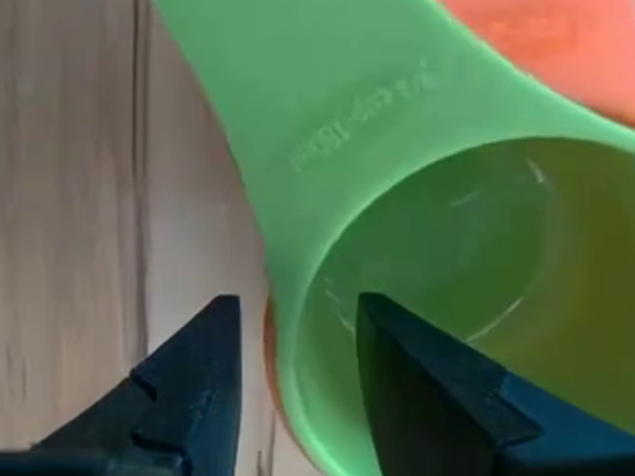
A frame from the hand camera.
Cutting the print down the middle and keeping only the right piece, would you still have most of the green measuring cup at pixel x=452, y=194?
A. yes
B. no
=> A. yes
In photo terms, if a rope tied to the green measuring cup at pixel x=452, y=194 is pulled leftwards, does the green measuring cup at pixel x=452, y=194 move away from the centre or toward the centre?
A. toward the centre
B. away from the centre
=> A. toward the centre
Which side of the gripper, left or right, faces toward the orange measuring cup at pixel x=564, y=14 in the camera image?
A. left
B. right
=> B. right
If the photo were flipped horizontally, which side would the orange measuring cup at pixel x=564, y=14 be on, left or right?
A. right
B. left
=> B. left
